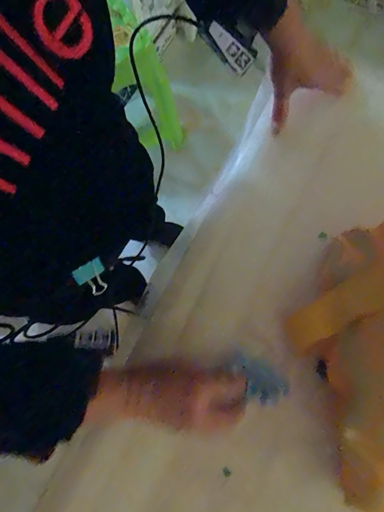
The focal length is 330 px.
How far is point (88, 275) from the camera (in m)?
0.362
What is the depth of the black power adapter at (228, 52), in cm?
37.3
